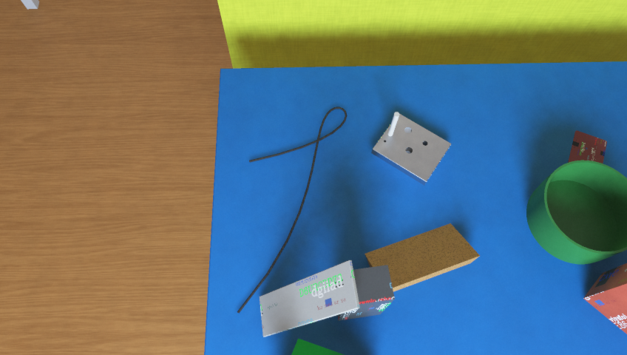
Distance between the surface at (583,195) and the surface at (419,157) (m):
0.27 metres
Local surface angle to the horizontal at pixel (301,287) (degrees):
51 degrees
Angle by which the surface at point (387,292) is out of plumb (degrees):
90 degrees
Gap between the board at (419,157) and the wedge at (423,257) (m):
0.07 metres
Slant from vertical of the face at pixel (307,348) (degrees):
36 degrees
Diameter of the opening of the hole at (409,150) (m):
0.01 metres
